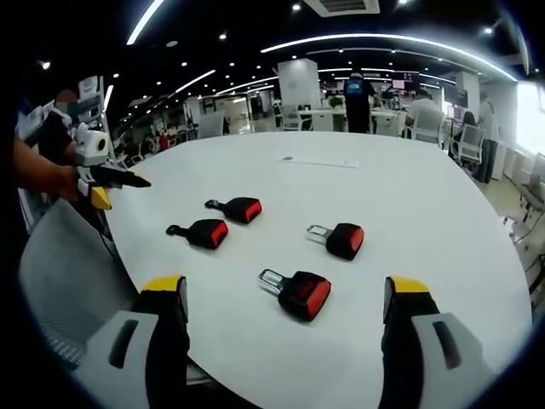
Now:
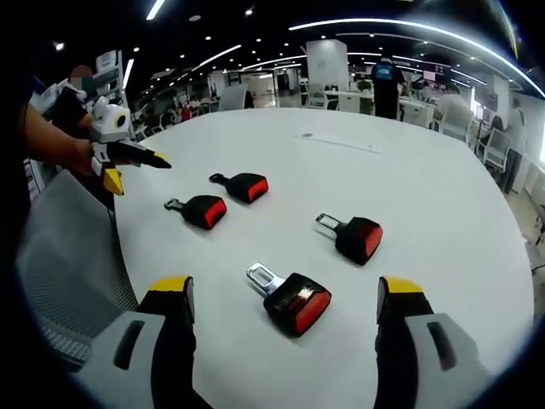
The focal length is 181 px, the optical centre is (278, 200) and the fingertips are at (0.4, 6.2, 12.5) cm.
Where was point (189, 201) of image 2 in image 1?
[192, 226]
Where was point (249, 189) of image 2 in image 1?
[245, 211]
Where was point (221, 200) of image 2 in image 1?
[223, 222]
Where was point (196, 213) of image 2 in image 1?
[200, 236]
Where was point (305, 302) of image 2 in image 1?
[312, 291]
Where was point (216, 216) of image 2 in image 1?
[220, 236]
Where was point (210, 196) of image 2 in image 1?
[212, 219]
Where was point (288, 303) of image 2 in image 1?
[299, 293]
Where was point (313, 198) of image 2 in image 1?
[302, 214]
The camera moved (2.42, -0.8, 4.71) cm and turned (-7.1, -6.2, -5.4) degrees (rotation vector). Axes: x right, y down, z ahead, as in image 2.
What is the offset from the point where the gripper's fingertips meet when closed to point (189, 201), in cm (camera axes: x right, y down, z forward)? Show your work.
In image 1: (192, 226)
Lens distortion: small
Corrected for the turn = (192, 226) rotated by (7.1, 6.2, 5.4) degrees = (215, 196)
Disparity in x = 215 − 189 = 26 px
Pixels from centre = 215 − 278 = -63 px
Depth = (focal length × move right − pixels from centre × move ahead) / disparity = (181 × 2.42 − (-63) × 4.71) / 26 = (438.02 − (-296.73)) / 26 = 734.75 / 26 = 28.3 cm
Right of the camera ≈ -15.3 cm
Down from the camera ≈ 0.2 cm
Offset = (right, down, depth) − fingertips = (-15.3, 0.2, 28.3) − (0.4, 6.2, 12.5) = (-15.7, -6.0, 15.8) cm
Between the fingers? no
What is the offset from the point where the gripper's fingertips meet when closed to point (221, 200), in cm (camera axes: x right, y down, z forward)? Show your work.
In image 1: (223, 222)
Lens distortion: small
Corrected for the turn = (223, 222) rotated by (7.1, 6.2, 5.4) degrees = (243, 195)
Disparity in x = 243 − 221 = 22 px
Pixels from centre = 243 − 278 = -35 px
Depth = (focal length × move right − pixels from centre × move ahead) / disparity = (181 × 2.42 − (-35) × 4.71) / 22 = (438.02 − (-164.85)) / 22 = 602.87 / 22 = 27.4 cm
Right of the camera ≈ -8.9 cm
Down from the camera ≈ 0.0 cm
Offset = (right, down, depth) − fingertips = (-8.9, 0.0, 27.4) − (0.4, 6.2, 12.5) = (-9.3, -6.2, 14.9) cm
Between the fingers? no
